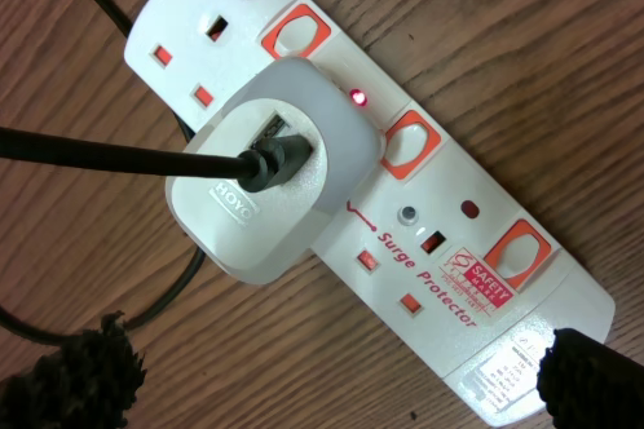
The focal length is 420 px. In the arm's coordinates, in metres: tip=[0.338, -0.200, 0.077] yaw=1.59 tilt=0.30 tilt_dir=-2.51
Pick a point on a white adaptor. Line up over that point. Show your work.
White adaptor: pixel (431, 242)
Where the gripper would land: (377, 262)
Error right in the picture ≈ 0.018 m
Error up in the picture ≈ 0.009 m
Picture right, in the arm's axes = (cos(yaw), sin(yaw)) = (cos(1.59), sin(1.59)) = (-0.019, 1.000)
Picture up, in the arm's axes = (-sin(yaw), cos(yaw)) = (-1.000, -0.019)
Move = error right × picture right + error up × picture up = 0.018 × (-0.019, 1.000) + 0.009 × (-1.000, -0.019) = (-0.009, 0.018) m
Goal = tip + move = (0.338, -0.200) + (-0.009, 0.018) = (0.329, -0.182) m
Length of the move = √((-0.009)² + 0.018²) = 0.02012 m
Lined up to begin with (within 0.02 m)? 0.02012 ≥ 0.02, so no
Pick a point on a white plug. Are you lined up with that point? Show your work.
White plug: pixel (255, 229)
Where the gripper would land: (377, 262)
Error right in the picture ≈ -0.033 m
Error up in the picture ≈ 0.019 m
Picture right, in the arm's axes = (cos(yaw), sin(yaw)) = (cos(1.59), sin(1.59)) = (-0.019, 1.000)
Picture up, in the arm's axes = (-sin(yaw), cos(yaw)) = (-1.000, -0.019)
Move = error right × picture right + error up × picture up = -0.033 × (-0.019, 1.000) + 0.019 × (-1.000, -0.019) = (-0.018, -0.033) m
Goal = tip + move = (0.338, -0.200) + (-0.018, -0.033) = (0.320, -0.233) m
Length of the move = √((-0.018)² + (-0.033)²) = 0.038 m
Lined up (within 0.02 m)? 0.038 ≥ 0.02, so no
